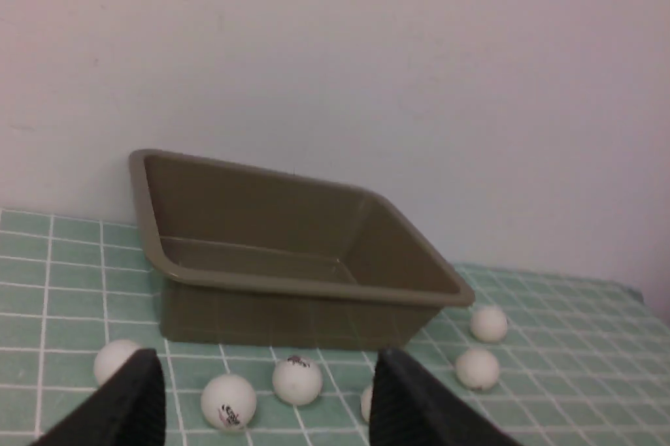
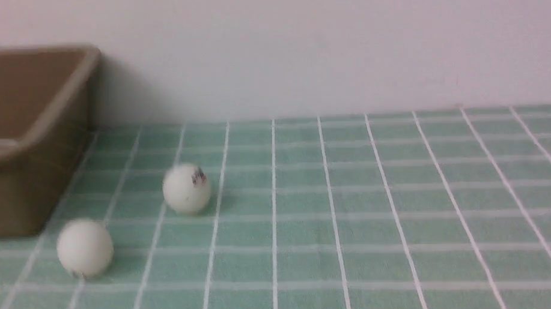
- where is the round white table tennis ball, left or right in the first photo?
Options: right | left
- left
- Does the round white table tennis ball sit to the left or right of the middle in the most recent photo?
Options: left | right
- left
